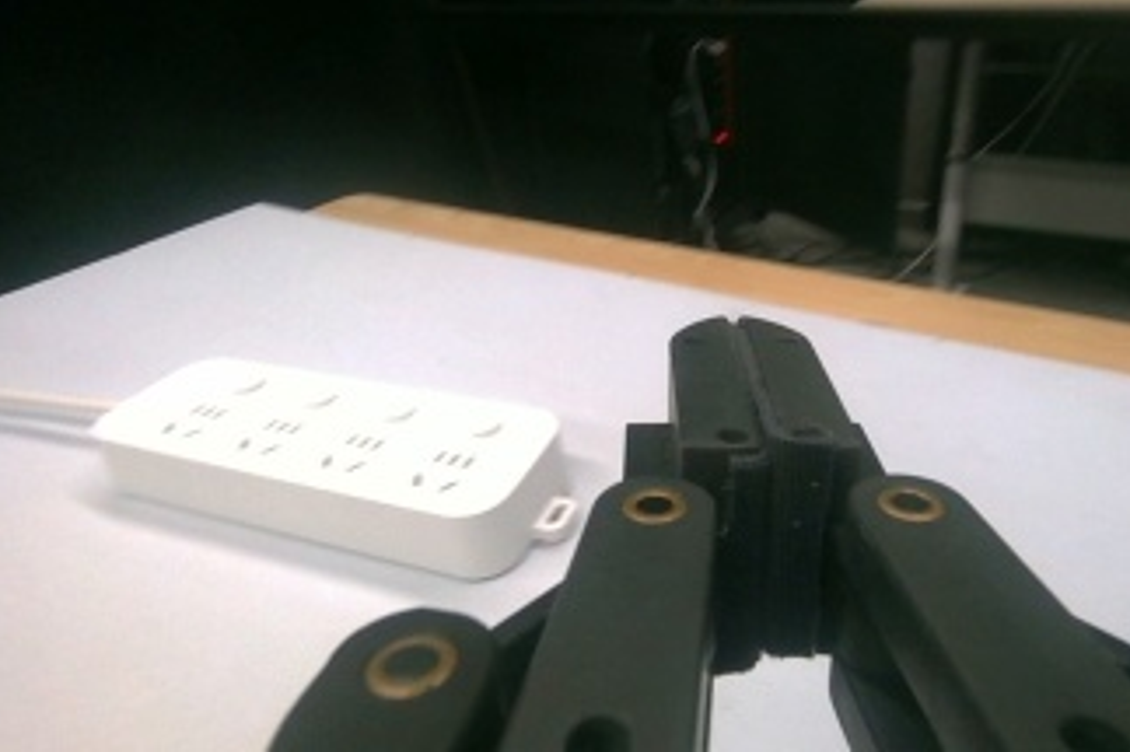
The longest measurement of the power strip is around 21.4 centimeters.
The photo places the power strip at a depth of 29.3 centimeters.
